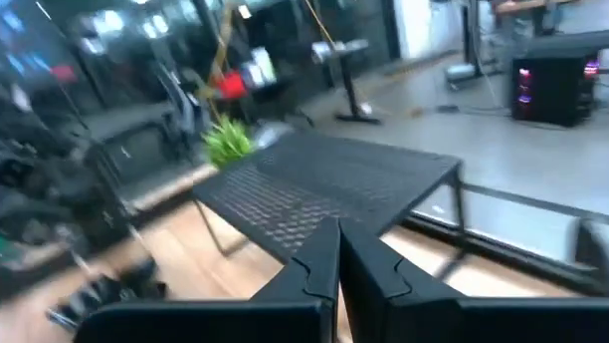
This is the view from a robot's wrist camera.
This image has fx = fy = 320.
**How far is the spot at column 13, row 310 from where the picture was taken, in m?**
0.56 m

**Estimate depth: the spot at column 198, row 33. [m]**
3.43 m

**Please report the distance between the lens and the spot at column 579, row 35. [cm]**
210 cm

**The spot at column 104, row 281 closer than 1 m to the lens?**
Yes

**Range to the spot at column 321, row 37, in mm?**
3565 mm

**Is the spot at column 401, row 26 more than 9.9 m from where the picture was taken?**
No

